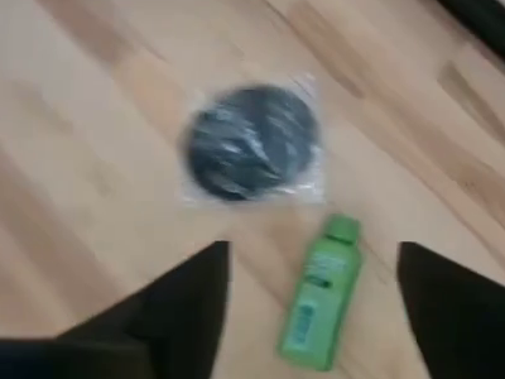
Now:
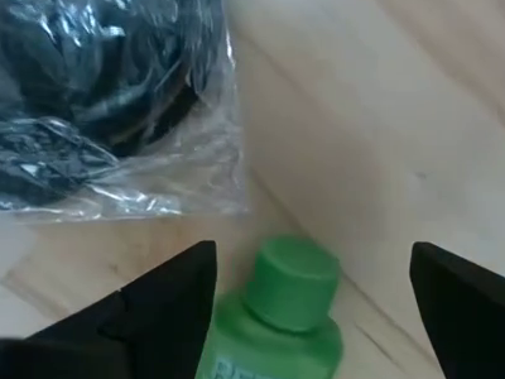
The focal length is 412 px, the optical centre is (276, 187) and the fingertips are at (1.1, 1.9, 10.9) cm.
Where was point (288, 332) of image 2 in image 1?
[342, 241]
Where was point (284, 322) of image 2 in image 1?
[341, 237]
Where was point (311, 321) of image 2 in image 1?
[351, 237]
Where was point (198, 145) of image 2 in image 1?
[305, 180]
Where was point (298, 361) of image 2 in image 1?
[346, 252]
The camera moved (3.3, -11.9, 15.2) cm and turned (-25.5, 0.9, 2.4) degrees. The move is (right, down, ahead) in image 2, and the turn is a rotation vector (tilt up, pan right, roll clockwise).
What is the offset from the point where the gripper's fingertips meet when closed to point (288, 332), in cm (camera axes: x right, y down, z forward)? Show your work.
In image 1: (342, 241)
Lens distortion: small
Corrected for the turn = (342, 241) rotated by (25.5, -0.9, -2.4) degrees = (336, 50)
Disparity in y = 50 − 332 = -282 px
Pixels from centre = 50 − 187 = -137 px
Depth = (focal length × move down − pixels from centre × move ahead) ÷ disparity = (412 × (-11.9) − (-137) × 15.2) ÷ (-282) = (-4902.8 − (-2082.4)) ÷ (-282) = -2820.4 ÷ (-282) = 10.0 cm
Right of the camera = (x − centre x) × depth ÷ focal length = (288 − 276) × 10.0 ÷ 412 = 0.3 cm
Down from the camera = (y − centre y) × depth ÷ focal length = (332 − 187) × 10.0 ÷ 412 = 3.5 cm
Offset = (right, down, depth) − fingertips = (0.3, 3.5, 10.0) − (1.1, 1.9, 10.9) = (-0.8, 1.6, -0.9) cm
Between the fingers? maybe
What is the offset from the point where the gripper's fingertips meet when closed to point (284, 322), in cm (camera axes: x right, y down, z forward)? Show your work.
In image 1: (341, 237)
Lens distortion: small
Corrected for the turn = (341, 237) rotated by (25.5, -0.9, -2.4) degrees = (335, 46)
Disparity in y = 46 − 322 = -276 px
Pixels from centre = 46 − 187 = -141 px
Depth = (focal length × move down − pixels from centre × move ahead) ÷ disparity = (412 × (-11.9) − (-141) × 15.2) ÷ (-276) = (-4902.8 − (-2143.2)) ÷ (-276) = -2759.6 ÷ (-276) = 10.0 cm
Right of the camera = (x − centre x) × depth ÷ focal length = (284 − 276) × 10.0 ÷ 412 = 0.2 cm
Down from the camera = (y − centre y) × depth ÷ focal length = (322 − 187) × 10.0 ÷ 412 = 3.3 cm
Offset = (right, down, depth) − fingertips = (0.2, 3.3, 10.0) − (1.1, 1.9, 10.9) = (-0.9, 1.4, -0.9) cm
Between the fingers? maybe
